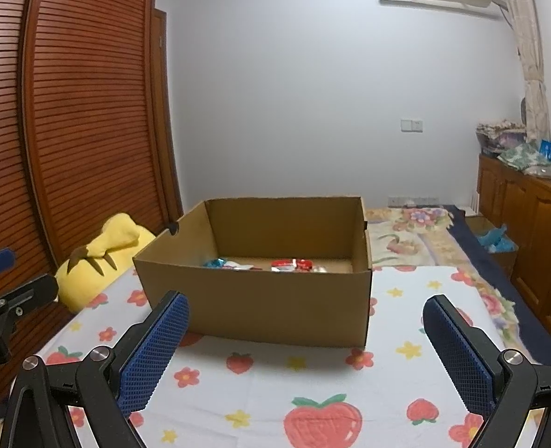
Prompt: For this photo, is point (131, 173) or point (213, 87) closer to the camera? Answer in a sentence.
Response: Point (131, 173) is nearer.

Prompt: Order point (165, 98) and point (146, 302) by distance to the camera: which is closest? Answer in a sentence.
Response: Point (146, 302) is nearer the lens.

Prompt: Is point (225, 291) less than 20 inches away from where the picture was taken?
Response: Yes.

